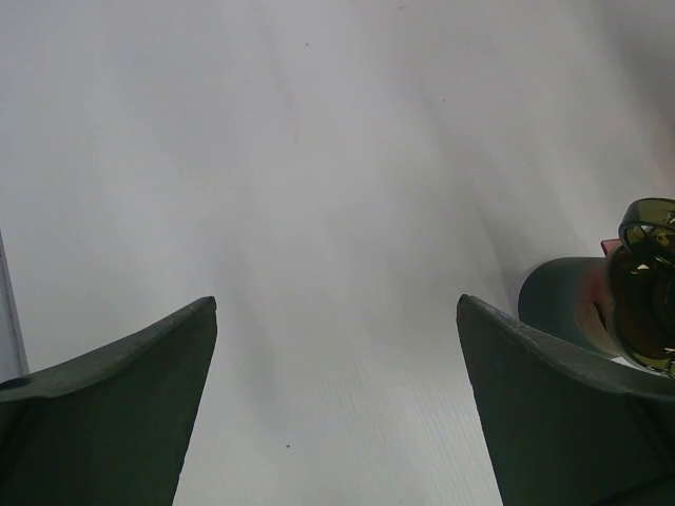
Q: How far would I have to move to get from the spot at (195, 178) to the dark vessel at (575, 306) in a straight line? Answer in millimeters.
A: 335 millimeters
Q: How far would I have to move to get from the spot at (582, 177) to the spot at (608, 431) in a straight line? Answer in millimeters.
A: 372 millimeters
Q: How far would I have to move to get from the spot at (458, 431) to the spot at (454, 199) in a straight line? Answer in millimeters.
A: 200 millimeters
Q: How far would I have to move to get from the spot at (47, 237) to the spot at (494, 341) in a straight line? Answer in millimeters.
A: 416 millimeters
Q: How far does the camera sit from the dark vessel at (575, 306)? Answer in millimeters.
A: 281 millimeters
